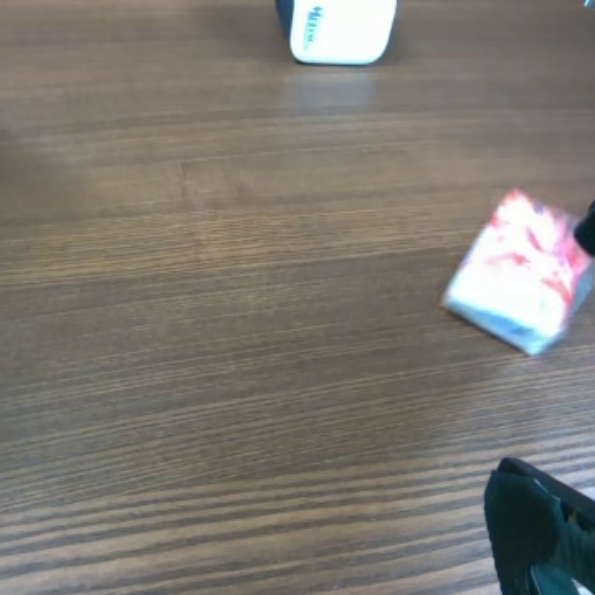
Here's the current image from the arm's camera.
Side offset from my fingertips to the pink tissue pack at <521, 283>?
Answer: 6.1 inches right or so.
fingertips to the pink tissue pack at <521, 283>, forward component along the tool axis only?
Answer: Still 7.1 inches.
